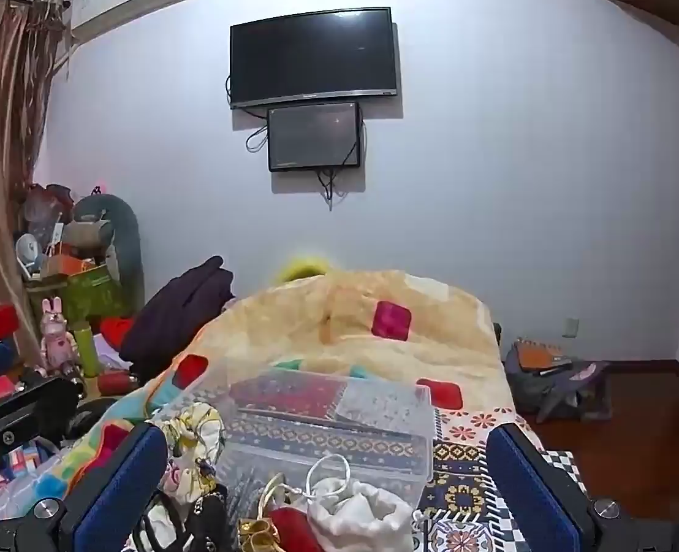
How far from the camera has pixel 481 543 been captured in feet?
0.853

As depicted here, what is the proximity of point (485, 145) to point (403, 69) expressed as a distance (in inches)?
19.14

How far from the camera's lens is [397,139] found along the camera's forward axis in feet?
5.133

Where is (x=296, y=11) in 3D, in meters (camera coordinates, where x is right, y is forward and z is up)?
(-0.184, 1.474, 1.265)

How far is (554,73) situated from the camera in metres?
1.372

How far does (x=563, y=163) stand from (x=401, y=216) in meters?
0.817

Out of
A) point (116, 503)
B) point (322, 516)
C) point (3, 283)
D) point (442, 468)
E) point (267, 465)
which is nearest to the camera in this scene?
point (116, 503)

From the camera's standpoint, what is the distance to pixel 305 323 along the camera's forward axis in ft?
2.836

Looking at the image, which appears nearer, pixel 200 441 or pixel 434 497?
pixel 200 441

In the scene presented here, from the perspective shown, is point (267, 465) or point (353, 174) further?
point (353, 174)

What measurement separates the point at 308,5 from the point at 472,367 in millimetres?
1693

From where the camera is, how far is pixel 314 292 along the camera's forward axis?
91.5 cm

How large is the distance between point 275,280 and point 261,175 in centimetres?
50.4

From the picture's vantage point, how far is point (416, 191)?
1607 millimetres

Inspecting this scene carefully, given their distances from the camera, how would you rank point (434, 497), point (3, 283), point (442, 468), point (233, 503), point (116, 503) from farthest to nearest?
point (3, 283) → point (442, 468) → point (434, 497) → point (233, 503) → point (116, 503)

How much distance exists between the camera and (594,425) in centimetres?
123.5

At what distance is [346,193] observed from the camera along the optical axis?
165.2 centimetres

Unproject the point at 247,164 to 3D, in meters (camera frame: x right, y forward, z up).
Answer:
(-0.418, 1.678, 0.527)

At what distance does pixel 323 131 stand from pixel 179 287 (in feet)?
2.918

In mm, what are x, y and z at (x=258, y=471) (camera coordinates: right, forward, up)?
(-64, 268, -154)

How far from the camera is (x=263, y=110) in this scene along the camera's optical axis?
1.606m
